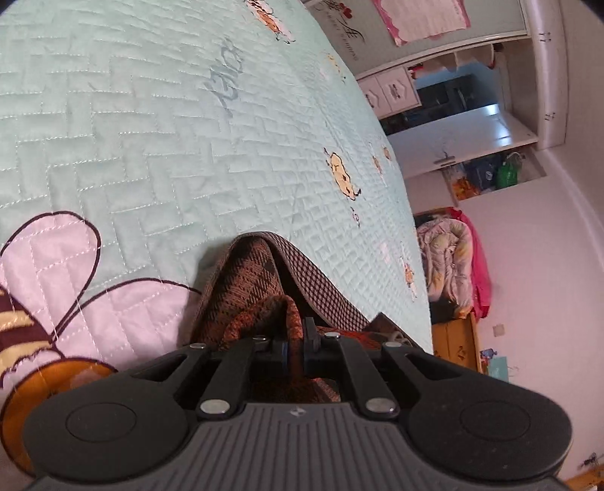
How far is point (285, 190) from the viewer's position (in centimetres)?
25.5

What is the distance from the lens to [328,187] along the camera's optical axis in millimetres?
360

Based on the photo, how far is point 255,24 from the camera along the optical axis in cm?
29.6

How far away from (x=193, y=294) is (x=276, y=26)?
49.1 centimetres

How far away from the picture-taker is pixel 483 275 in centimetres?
152.2

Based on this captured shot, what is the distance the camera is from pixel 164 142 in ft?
0.46

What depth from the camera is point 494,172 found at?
2128 mm

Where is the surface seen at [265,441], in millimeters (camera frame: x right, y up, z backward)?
(-7, -41, -52)

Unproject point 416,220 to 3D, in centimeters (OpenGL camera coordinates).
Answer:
(78.1, 24.2, -171.3)

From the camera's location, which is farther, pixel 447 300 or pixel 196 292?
pixel 447 300

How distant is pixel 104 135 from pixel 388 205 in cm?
71.4

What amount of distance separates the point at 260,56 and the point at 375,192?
42.4 centimetres

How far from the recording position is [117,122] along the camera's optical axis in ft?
0.37

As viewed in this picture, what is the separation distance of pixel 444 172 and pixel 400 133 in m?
0.76

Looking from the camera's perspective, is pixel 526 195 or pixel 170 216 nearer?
pixel 170 216

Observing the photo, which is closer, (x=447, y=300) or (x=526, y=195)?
(x=447, y=300)

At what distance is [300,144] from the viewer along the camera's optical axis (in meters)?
0.32

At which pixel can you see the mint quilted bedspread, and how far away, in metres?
(188, 132), 0.160 metres
